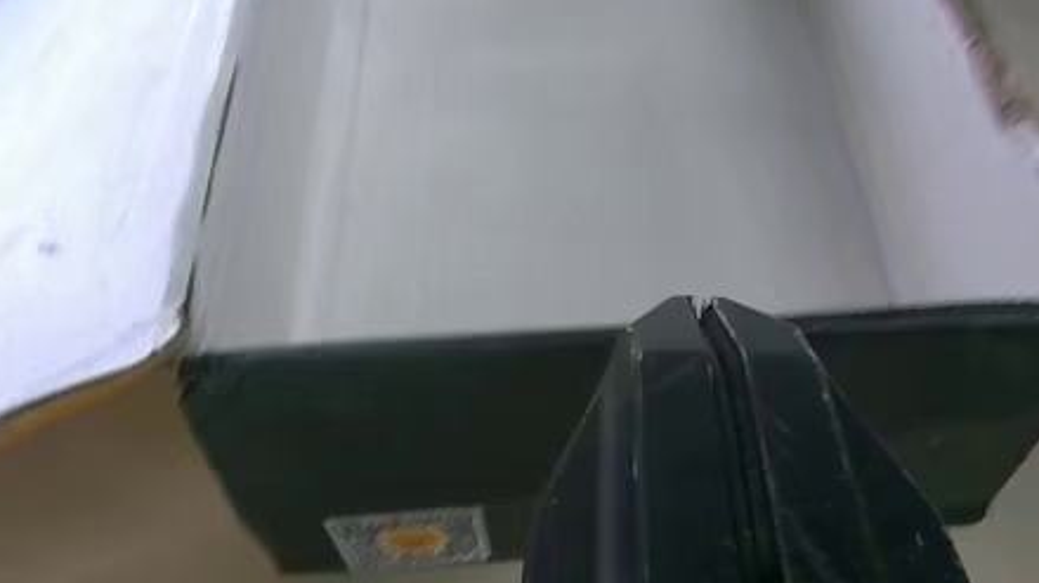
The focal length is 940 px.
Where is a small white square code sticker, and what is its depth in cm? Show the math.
Location: (416, 539)
Opposite edges: (335, 546), (486, 533)
Size in pixels = √((486 - 335)² + (546 - 533)²) = 152 px
Physical size ≈ 2.5 cm
Depth = focal length × physical size / size in pixels = 940 × 2.5 / 152 = 15.5 cm
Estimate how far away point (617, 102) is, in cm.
23.4
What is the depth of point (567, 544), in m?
0.063
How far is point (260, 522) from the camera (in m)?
0.148
